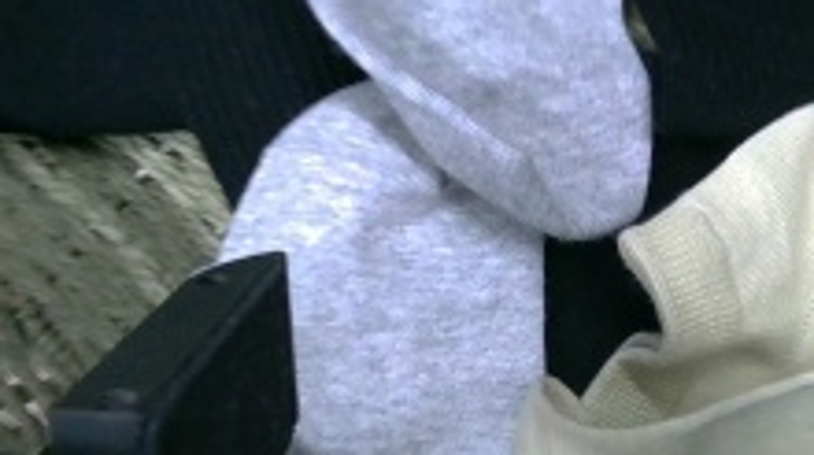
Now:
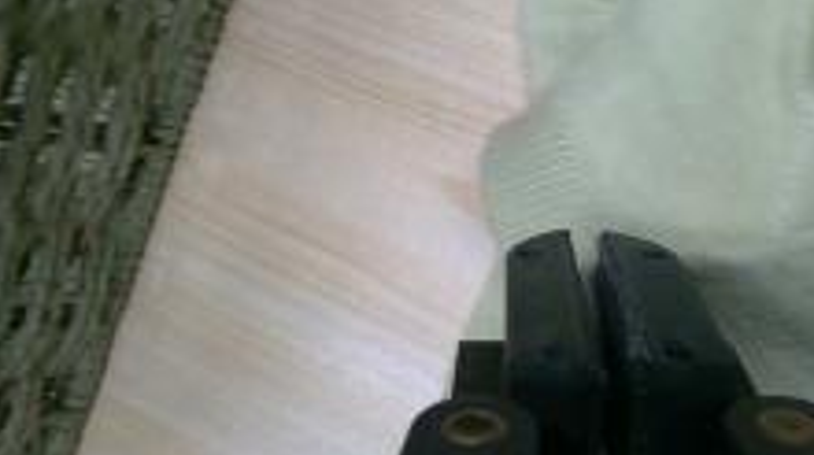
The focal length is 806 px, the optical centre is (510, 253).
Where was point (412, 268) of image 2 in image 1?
out of view
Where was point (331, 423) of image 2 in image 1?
out of view
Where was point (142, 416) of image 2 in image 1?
out of view
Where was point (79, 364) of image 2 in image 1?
out of view
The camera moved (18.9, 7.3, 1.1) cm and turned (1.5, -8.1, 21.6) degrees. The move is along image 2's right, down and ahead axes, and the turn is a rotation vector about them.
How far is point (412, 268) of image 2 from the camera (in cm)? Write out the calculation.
Match in image 1: out of view, so can't triangulate
Depth ≈ 15.4 cm
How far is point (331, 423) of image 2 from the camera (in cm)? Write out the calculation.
Match in image 1: out of view, so can't triangulate
Depth ≈ 16.0 cm
